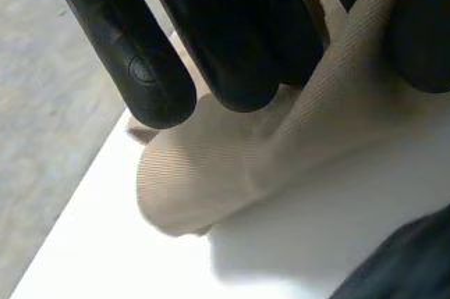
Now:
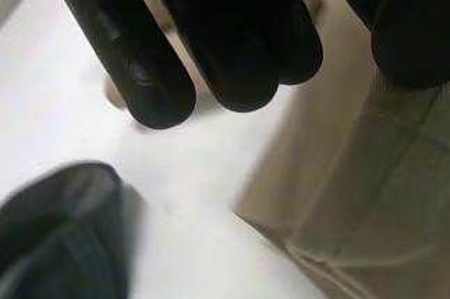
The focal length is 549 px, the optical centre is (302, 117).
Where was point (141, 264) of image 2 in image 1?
out of view
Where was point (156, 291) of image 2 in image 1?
out of view
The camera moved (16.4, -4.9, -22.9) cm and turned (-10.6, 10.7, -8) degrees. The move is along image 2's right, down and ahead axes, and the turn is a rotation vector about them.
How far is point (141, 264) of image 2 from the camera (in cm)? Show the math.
In image 1: out of view, so can't triangulate
Depth by eye ≈ 27.2 cm
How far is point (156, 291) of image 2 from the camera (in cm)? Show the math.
In image 1: out of view, so can't triangulate
Depth by eye ≈ 25.6 cm
